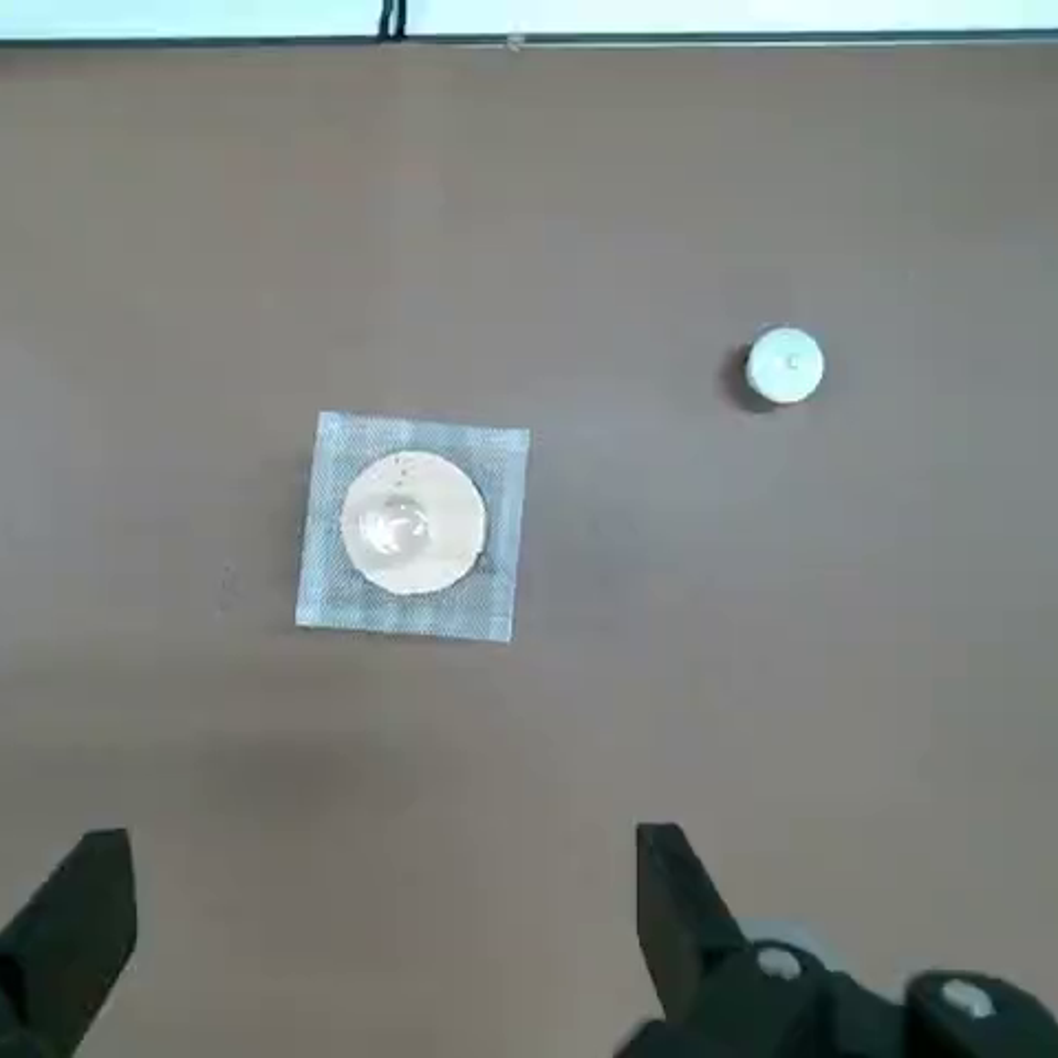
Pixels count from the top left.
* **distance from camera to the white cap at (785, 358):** 23.1 inches.
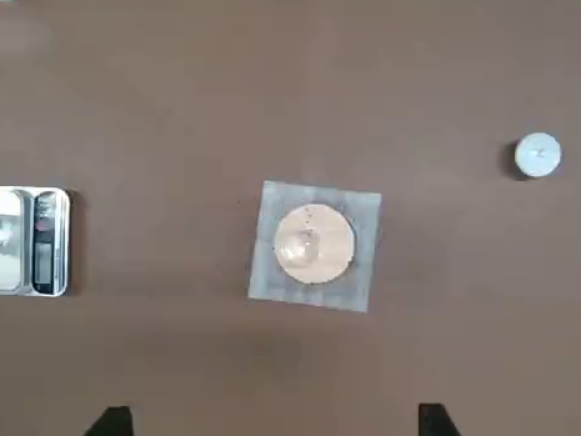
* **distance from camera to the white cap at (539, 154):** 22.4 inches.
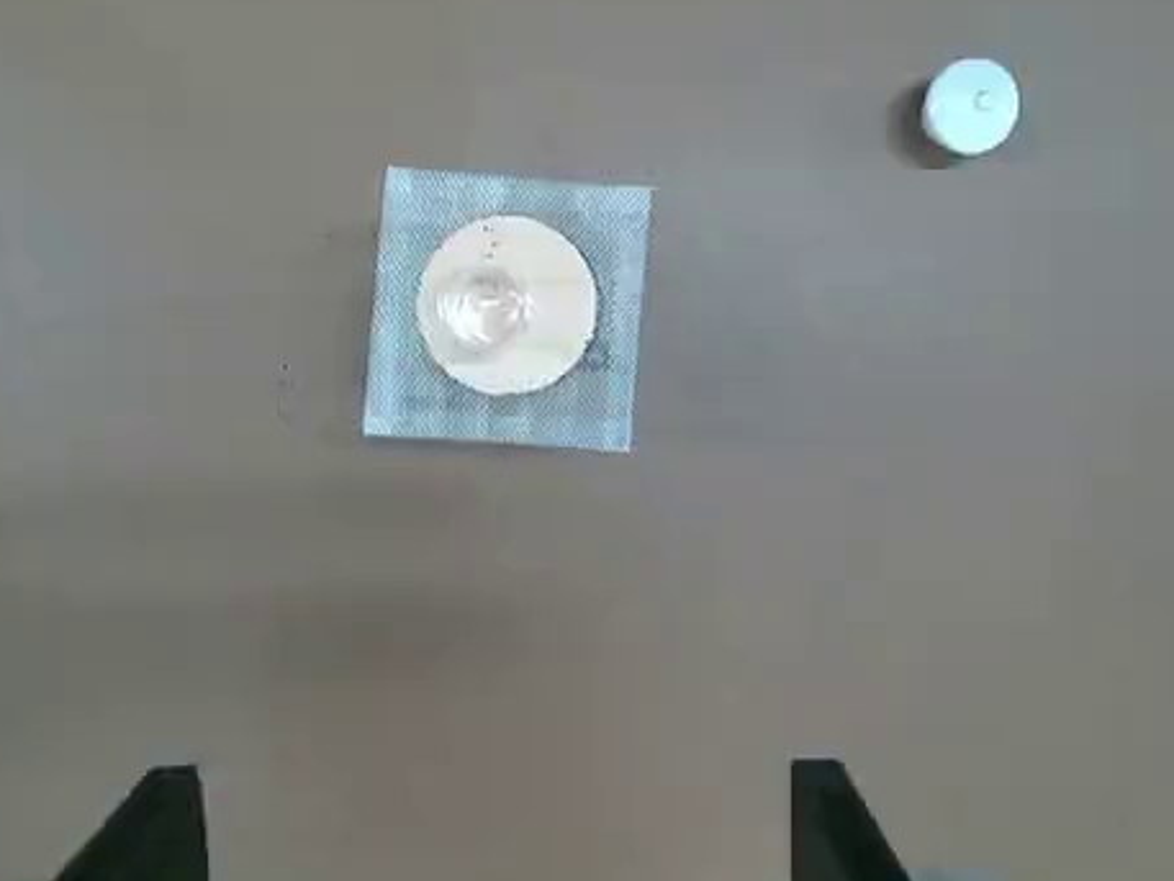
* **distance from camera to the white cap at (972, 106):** 21.5 inches.
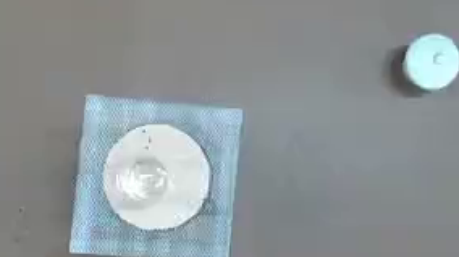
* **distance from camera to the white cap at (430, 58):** 22.9 inches.
